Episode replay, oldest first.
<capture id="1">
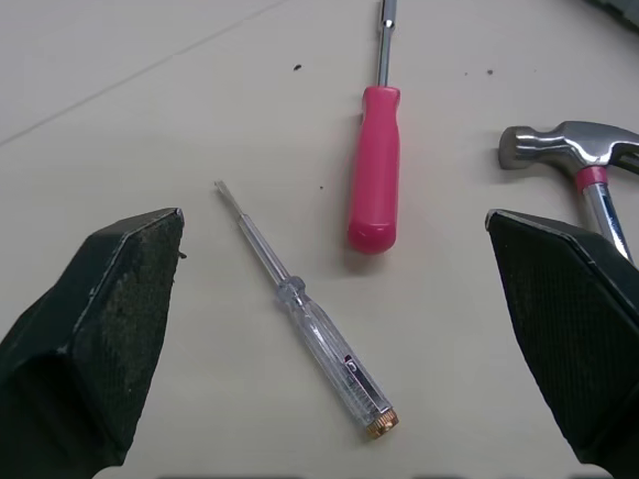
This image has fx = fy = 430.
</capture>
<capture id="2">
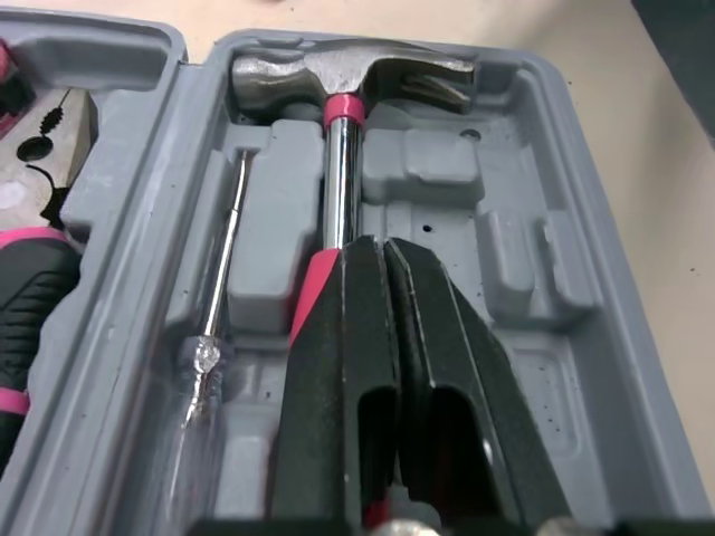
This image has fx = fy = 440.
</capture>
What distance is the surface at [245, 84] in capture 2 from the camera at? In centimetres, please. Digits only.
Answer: 13.3
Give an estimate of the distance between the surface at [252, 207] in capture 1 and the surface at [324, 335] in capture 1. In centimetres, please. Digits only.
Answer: 7.6
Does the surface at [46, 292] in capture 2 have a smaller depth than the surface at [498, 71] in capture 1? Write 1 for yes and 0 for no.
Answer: 1
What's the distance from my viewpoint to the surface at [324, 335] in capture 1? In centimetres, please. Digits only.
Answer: 17.6
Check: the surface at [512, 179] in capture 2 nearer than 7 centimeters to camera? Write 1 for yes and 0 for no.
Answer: 0
